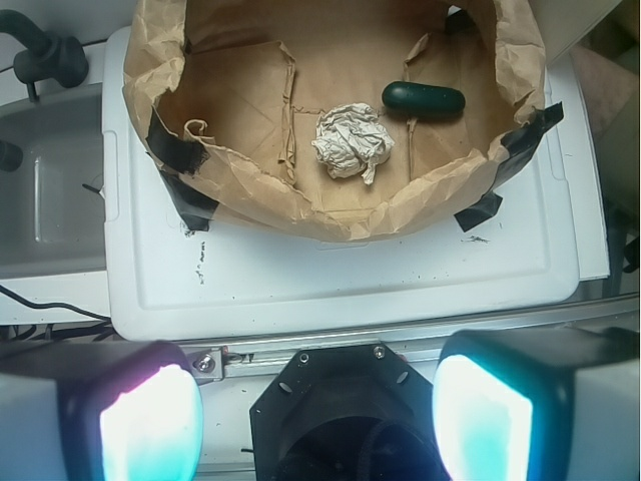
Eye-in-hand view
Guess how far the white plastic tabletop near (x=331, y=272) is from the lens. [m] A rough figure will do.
0.28 m, roughly.
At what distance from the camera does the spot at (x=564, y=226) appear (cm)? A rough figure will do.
Roughly 27 cm.
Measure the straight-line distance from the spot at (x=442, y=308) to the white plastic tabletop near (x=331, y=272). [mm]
The distance is about 97 mm.
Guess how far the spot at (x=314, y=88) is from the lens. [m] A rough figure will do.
About 0.29 m.
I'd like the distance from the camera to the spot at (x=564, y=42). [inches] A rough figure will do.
Maybe 10 in.
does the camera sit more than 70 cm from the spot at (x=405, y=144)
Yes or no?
No
